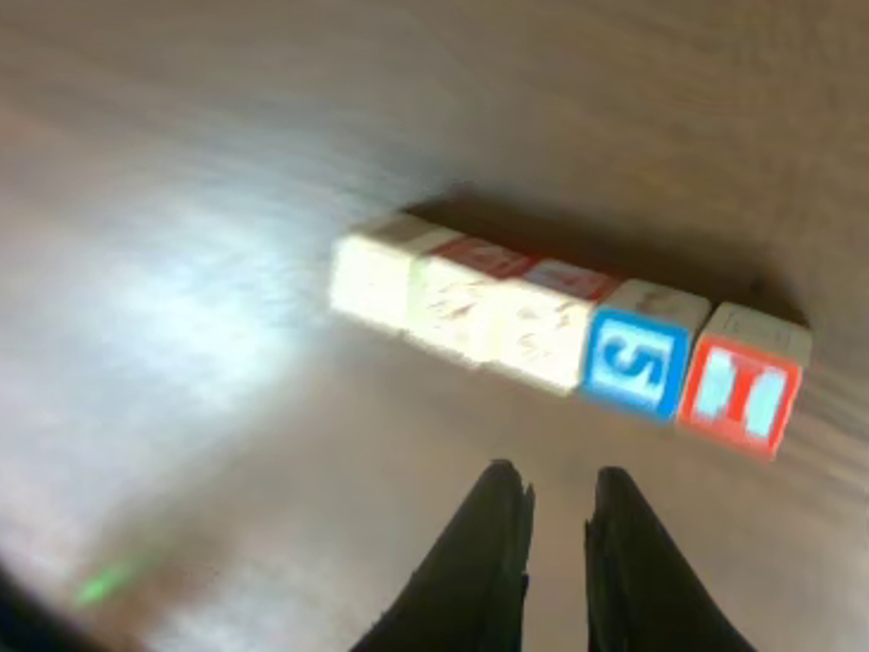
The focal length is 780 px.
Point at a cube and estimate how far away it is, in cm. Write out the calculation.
Position in the image: (646, 320)
Edges: (621, 406), (661, 286)
Apparent size = sqrt((661 - 621)^2 + (406 - 286)^2) = 126 px
Actual size ≈ 4.0 cm
Depth = focal length * actual size / apparent size = 780 * 4.0 / 126 = 24.8 cm
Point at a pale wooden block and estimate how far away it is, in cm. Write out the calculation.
Position in the image: (377, 255)
Edges: (367, 321), (407, 214)
Apparent size = sqrt((407 - 367)^2 + (321 - 214)^2) = 114 px
Actual size ≈ 4.1 cm
Depth = focal length * actual size / apparent size = 780 * 4.1 / 114 = 28.1 cm
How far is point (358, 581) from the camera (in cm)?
34.4
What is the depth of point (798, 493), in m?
0.253
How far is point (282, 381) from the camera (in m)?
0.336
